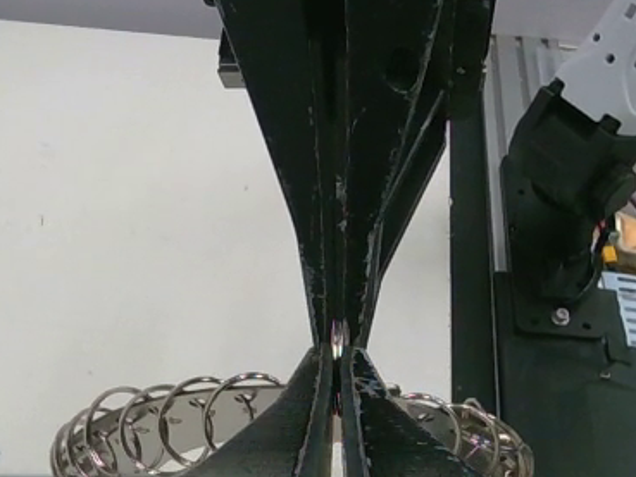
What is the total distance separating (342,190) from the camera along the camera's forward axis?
0.159 m

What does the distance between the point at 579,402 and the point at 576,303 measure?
0.086 m

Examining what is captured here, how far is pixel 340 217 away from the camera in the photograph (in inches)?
6.35

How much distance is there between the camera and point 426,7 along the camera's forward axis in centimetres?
13.7

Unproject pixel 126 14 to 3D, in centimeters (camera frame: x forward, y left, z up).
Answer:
(80.8, 22.1, 25.8)

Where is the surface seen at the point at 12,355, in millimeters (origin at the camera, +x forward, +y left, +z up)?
(493, 222, -85)

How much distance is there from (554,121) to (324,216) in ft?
1.160

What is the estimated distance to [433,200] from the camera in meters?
0.609

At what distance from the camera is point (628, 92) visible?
42.9 cm

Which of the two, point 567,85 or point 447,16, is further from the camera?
point 567,85

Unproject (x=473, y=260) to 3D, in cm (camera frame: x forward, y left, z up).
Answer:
(56.7, -13.1, -1.9)

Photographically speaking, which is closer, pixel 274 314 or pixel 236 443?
pixel 236 443

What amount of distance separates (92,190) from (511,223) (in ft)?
1.198

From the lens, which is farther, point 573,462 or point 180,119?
point 180,119

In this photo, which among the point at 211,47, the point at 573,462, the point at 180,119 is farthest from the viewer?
the point at 211,47

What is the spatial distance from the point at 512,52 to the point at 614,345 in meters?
0.389

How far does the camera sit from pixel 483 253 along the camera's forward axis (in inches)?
22.56

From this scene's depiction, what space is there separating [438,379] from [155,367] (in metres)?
0.206

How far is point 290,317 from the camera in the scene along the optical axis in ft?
1.708

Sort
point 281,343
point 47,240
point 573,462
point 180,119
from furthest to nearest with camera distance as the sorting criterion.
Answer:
1. point 180,119
2. point 47,240
3. point 281,343
4. point 573,462

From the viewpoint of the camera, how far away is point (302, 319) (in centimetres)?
52.0

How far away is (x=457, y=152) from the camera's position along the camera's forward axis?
25.70 inches

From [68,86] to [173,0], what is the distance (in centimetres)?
17.0
